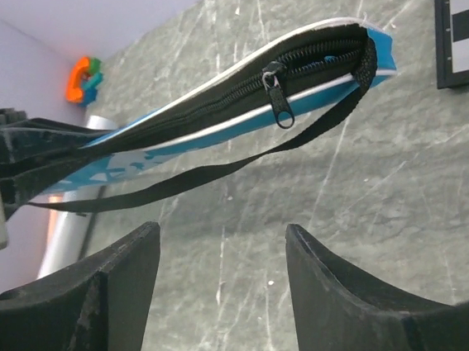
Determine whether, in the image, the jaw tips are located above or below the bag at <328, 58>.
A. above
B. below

B

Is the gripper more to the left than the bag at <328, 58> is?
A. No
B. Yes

B

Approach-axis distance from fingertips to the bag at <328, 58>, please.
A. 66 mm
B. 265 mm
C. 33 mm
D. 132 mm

A

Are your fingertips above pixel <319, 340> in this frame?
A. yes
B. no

A

